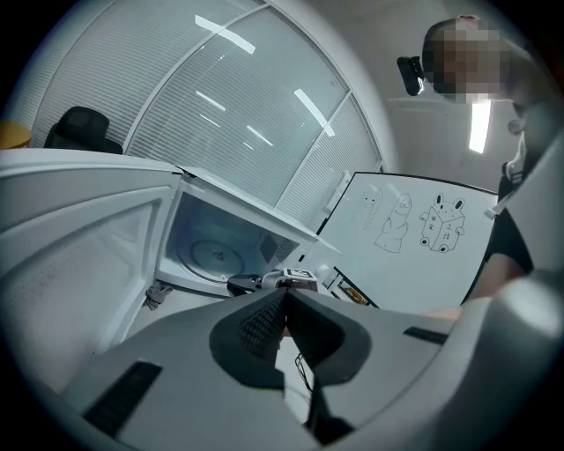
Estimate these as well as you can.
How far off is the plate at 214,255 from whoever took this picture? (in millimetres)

Its depth is about 387mm.

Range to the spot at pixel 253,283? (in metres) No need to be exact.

Close to 0.24m.

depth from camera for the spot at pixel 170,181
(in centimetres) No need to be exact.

Close to 14cm.

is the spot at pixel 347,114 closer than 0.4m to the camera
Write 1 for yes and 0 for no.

0

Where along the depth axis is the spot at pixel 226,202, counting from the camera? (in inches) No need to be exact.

9in, roughly.

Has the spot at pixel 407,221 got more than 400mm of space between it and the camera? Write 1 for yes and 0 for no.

1

